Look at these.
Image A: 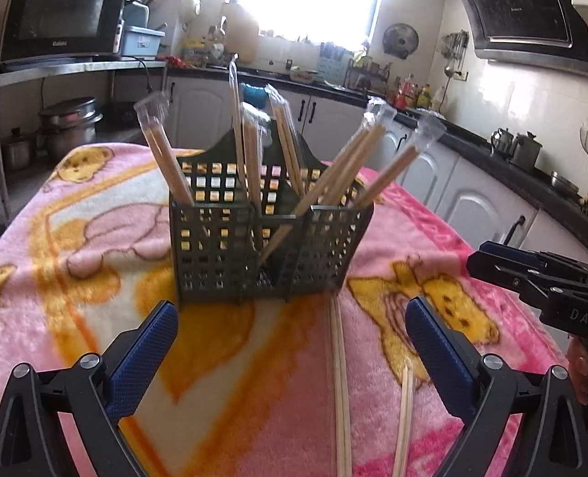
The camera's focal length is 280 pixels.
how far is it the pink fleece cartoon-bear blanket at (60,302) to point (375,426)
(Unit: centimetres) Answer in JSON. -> {"answer_cm": 30.0}
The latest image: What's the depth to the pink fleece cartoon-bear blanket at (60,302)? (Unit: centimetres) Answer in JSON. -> {"answer_cm": 19.4}
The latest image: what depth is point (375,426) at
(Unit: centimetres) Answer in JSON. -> {"answer_cm": 17.8}
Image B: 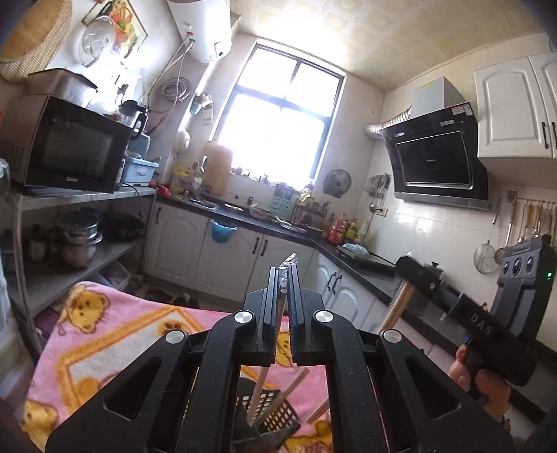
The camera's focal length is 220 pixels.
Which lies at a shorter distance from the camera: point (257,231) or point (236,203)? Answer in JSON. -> {"answer": "point (257,231)"}
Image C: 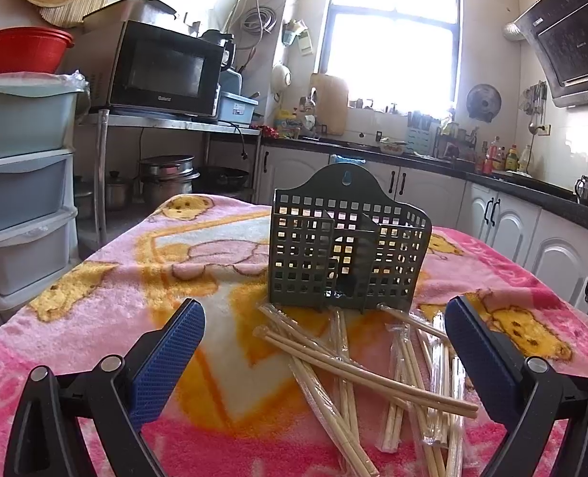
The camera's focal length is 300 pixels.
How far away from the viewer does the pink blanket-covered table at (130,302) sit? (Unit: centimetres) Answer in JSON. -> {"answer_cm": 28.5}
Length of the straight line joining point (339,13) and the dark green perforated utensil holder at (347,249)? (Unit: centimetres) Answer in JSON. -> {"answer_cm": 249.5}
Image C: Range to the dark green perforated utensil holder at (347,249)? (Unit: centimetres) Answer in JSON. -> {"answer_cm": 32.3}
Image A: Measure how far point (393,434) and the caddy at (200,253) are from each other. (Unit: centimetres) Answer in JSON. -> {"answer_cm": 21.6}
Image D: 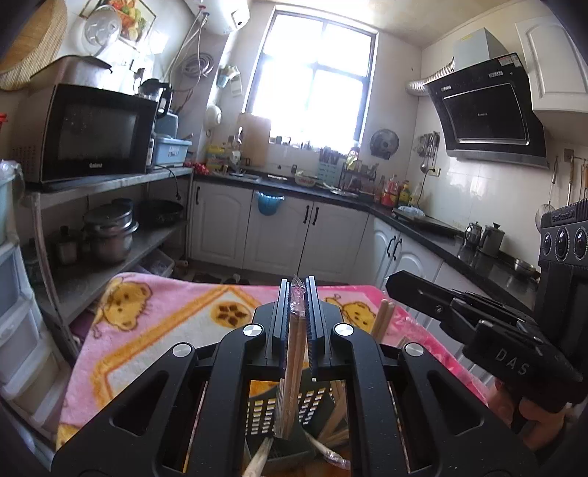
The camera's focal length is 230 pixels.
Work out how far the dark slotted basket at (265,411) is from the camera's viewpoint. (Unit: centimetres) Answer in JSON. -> {"answer_cm": 19.1}
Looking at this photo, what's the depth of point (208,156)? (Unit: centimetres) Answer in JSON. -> {"answer_cm": 176.9}
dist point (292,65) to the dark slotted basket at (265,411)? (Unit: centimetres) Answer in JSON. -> {"answer_cm": 243.0}
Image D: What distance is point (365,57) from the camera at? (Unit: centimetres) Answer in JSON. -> {"answer_cm": 177.1}
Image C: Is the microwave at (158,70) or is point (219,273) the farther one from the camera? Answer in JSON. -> {"answer": "microwave at (158,70)"}
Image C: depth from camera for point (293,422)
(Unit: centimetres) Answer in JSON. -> {"answer_cm": 17.8}
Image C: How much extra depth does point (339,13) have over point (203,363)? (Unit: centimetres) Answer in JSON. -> {"answer_cm": 170.0}
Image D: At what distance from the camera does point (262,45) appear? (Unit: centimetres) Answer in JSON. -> {"answer_cm": 163.4}
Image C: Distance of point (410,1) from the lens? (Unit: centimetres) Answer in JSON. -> {"answer_cm": 174.7}
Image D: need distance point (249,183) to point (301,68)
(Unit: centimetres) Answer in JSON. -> {"answer_cm": 139.4}
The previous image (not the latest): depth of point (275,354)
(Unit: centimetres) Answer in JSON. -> {"answer_cm": 24.8}
